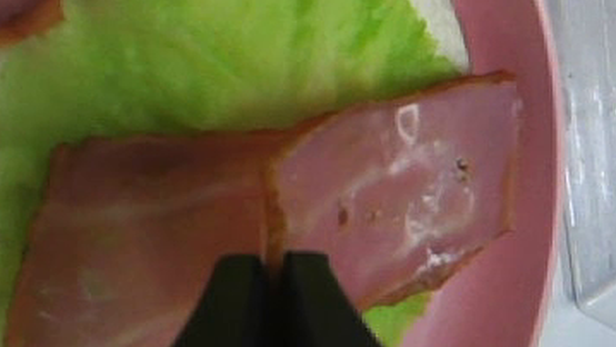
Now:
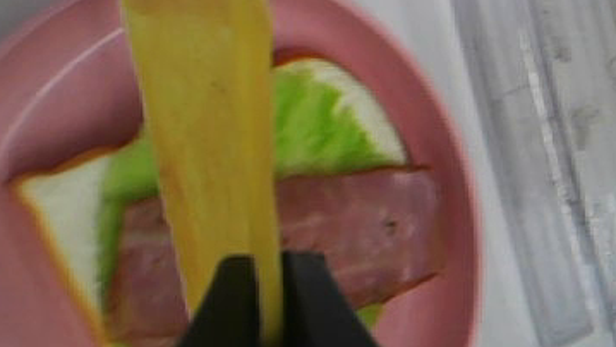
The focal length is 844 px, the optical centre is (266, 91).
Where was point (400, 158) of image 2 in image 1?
[464, 62]
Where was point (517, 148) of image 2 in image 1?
[570, 42]
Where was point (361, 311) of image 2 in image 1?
[402, 309]
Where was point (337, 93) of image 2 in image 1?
out of view
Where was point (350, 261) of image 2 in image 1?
[400, 229]
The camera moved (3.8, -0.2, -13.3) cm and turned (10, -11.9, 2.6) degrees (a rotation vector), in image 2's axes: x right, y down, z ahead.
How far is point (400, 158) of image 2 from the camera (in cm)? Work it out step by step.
Same point in image 1: (464, 62)
Lens distortion: small
Corrected for the turn = (464, 62) rotated by (-10, 11.9, -2.6) degrees = (666, 200)
Disparity in x = 666 - 400 = 266 px
Pixels from centre = 666 - 266 = 400 px
Depth = (focal length × move right - pixels from centre × move ahead) / disparity = (844 × 3.8 - 400 × (-13.3)) / 266 = (3207.2 - (-5320)) / 266 = 8527.2 / 266 = 32.1 cm
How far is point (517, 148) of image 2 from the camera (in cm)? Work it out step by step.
Same point in image 1: (570, 42)
Lens distortion: small
Corrected for the turn = (570, 42) rotated by (-10, 11.9, -2.6) degrees = (790, 173)
Disparity in x = 790 - 517 = 273 px
Pixels from centre = 790 - 266 = 524 px
Depth = (focal length × move right - pixels from centre × move ahead) / disparity = (844 × 3.8 - 524 × (-13.3)) / 273 = (3207.2 - (-6969.2)) / 273 = 10176.4 / 273 = 37.3 cm
